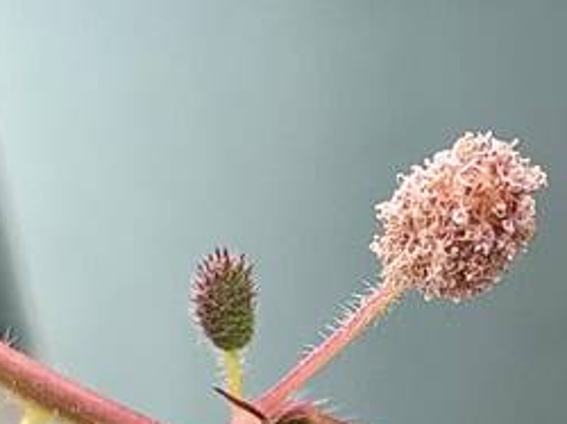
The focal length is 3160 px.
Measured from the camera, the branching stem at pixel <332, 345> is nineteen centimetres away.
